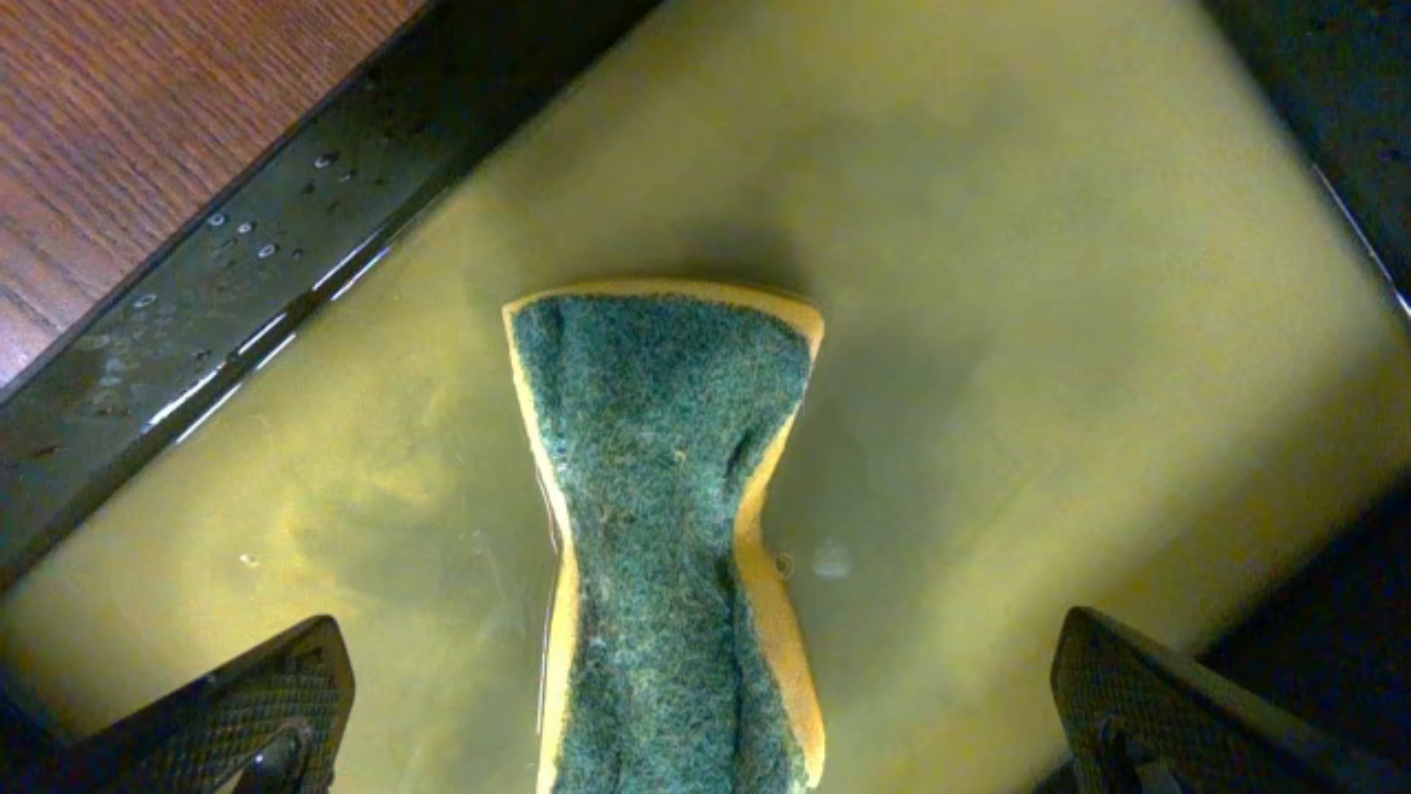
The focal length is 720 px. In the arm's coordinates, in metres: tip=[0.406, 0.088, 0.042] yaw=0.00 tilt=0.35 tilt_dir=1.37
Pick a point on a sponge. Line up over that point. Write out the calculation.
Sponge: at (664, 365)
Where the gripper would land: (690, 586)
Offset right in the picture ~ -0.004 m
Offset up in the picture ~ 0.037 m
Picture right, in the arm's axes = (cos(yaw), sin(yaw)) = (cos(0.00), sin(0.00)) = (1.000, 0.000)
Picture up, in the arm's axes = (-sin(yaw), cos(yaw)) = (0.000, 1.000)
Move = offset right * picture right + offset up * picture up = -0.004 * (1.000, 0.000) + 0.037 * (0.000, 1.000) = (-0.004, 0.037) m
New position = tip + move = (0.406, 0.088) + (-0.004, 0.037) = (0.402, 0.125) m
Length of the move = sqrt((-0.004)**2 + 0.037**2) = 0.037 m
Lined up before moving (within 0.02 m)? 0.037 >= 0.02, so no
